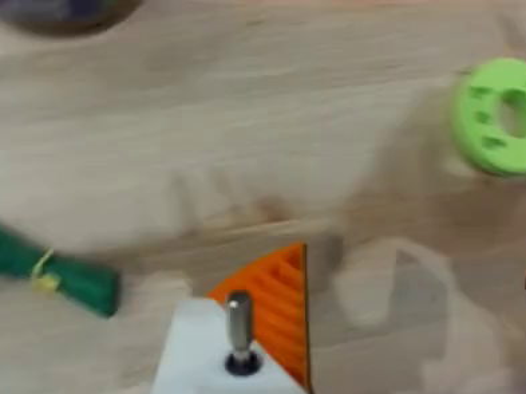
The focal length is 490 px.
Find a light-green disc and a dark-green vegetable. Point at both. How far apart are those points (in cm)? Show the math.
Light-green disc: pixel (511, 113), depth ≈ 38.9 cm
Dark-green vegetable: pixel (23, 261), depth ≈ 28.9 cm
Difference in the image plane ≈ 35.2 cm
Depth difference = 38.9 - 28.9 = 10.0 cm
Total distance = sqrt(difference in the image plane^2 + depth difference^2) = sqrt(35.2^2 + 10.0^2) = 36.6 cm
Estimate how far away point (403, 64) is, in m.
0.376
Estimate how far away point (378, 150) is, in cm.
36.5
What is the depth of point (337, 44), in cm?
36.7
